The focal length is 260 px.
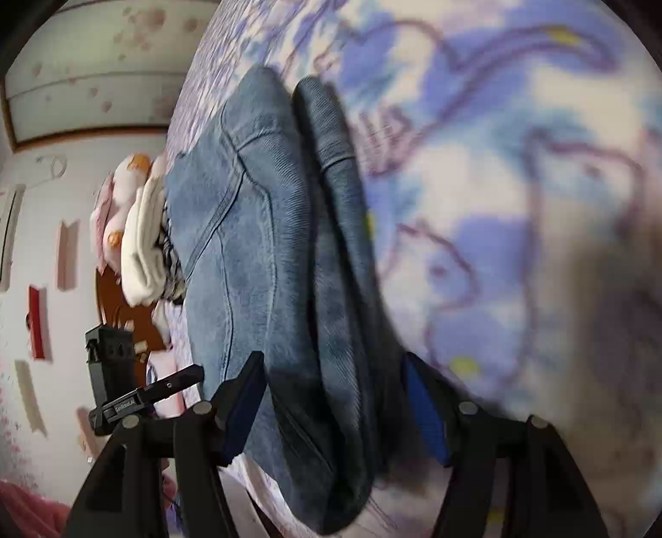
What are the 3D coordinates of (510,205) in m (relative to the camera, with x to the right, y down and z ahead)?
(0.049, -0.019, 0.059)

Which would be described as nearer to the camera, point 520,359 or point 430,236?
point 520,359

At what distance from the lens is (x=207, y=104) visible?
33.5cm

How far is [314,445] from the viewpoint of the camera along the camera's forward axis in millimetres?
101

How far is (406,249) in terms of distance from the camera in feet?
0.298

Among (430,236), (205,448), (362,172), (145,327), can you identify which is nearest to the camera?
(205,448)

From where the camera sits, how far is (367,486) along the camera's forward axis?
0.093m

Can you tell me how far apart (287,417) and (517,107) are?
0.146 metres

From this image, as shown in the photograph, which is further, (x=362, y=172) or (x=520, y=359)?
(x=362, y=172)

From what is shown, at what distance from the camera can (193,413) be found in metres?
0.066

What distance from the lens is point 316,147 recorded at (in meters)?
0.111

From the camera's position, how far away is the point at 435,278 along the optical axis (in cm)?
8.3

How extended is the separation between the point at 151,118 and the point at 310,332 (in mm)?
2674

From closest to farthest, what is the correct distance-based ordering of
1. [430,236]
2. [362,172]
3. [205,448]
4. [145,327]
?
[205,448]
[430,236]
[362,172]
[145,327]

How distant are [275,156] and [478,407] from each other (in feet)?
0.428

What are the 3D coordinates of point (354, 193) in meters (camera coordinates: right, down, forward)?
(0.010, -0.031, 0.105)

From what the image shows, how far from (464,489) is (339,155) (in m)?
0.124

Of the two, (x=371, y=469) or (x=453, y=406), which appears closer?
(x=453, y=406)

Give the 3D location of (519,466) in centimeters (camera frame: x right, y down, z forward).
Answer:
(5.5, 5.5, 4.4)

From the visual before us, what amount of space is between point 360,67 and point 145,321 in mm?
1779

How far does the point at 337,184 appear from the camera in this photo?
10.7 centimetres

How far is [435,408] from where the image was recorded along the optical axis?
0.069 metres
